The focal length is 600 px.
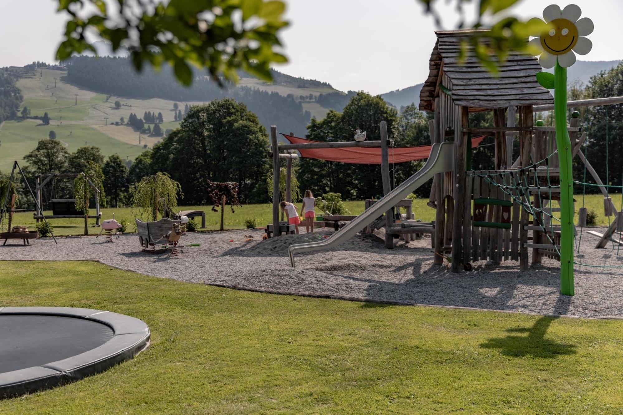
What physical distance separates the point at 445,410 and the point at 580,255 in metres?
9.48

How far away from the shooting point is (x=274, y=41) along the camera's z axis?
137 centimetres

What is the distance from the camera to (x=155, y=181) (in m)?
19.3

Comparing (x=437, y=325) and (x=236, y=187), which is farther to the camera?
(x=236, y=187)

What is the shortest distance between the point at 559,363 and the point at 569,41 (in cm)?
470

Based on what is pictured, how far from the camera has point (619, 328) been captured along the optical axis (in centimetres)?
616

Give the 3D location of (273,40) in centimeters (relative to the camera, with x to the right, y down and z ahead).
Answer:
(-9, -38, 137)

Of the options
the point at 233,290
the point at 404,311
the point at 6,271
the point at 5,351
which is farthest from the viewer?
the point at 6,271

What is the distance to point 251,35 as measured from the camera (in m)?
1.37

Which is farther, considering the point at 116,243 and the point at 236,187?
the point at 236,187

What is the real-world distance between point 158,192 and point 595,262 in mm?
13070

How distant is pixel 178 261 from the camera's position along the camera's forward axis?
12406 millimetres

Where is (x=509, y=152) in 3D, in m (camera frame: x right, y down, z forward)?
(3.79, -1.05, 11.47)

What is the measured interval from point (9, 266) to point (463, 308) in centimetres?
911

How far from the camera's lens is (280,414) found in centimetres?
400

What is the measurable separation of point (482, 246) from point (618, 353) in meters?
5.18

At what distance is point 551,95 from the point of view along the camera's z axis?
9.79 m

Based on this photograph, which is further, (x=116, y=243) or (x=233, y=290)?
(x=116, y=243)

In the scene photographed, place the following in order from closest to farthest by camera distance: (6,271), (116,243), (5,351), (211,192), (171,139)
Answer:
(5,351) < (6,271) < (116,243) < (211,192) < (171,139)

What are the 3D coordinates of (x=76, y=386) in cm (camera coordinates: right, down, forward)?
(-183, 140, 468)

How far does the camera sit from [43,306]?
25.0 feet

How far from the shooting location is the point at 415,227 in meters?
13.5

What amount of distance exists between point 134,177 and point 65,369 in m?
51.0
